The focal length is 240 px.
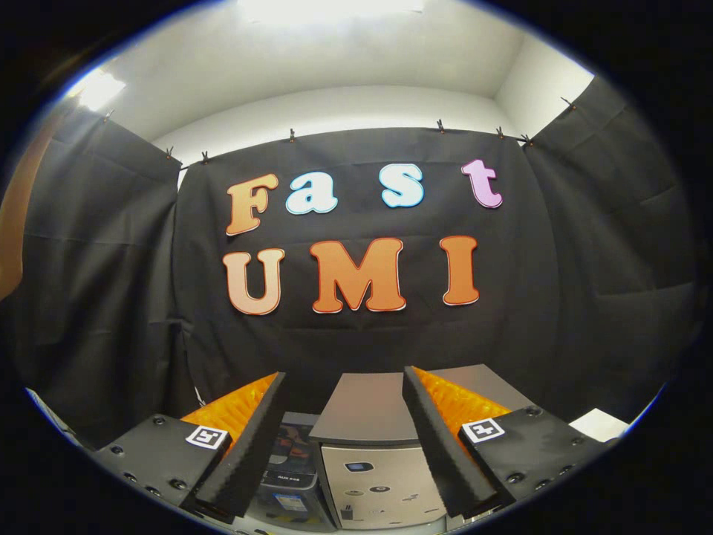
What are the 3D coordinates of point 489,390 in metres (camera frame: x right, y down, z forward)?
(0.312, 0.321, 0.415)

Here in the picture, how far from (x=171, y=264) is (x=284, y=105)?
1479 mm

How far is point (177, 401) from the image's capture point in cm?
72.7

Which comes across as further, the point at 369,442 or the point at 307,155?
the point at 307,155

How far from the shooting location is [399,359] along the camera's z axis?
0.917 m

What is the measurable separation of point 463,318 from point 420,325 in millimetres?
196

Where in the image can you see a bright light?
[321,9]

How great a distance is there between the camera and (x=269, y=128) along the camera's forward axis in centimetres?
127.4

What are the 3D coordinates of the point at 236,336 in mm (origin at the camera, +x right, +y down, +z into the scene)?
(-566, 378, 989)

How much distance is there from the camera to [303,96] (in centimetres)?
131.4

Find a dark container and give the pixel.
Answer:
[294, 464]

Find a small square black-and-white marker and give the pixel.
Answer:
(209,437)

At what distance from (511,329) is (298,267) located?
101.0 centimetres

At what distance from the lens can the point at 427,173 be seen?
0.998 m

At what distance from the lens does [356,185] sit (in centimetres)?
102.3

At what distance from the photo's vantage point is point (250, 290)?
997mm

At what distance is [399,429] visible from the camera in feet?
1.106

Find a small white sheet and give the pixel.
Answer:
(598, 425)

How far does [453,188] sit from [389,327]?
760 mm

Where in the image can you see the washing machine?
(378, 483)

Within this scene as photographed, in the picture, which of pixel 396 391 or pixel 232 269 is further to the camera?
pixel 232 269
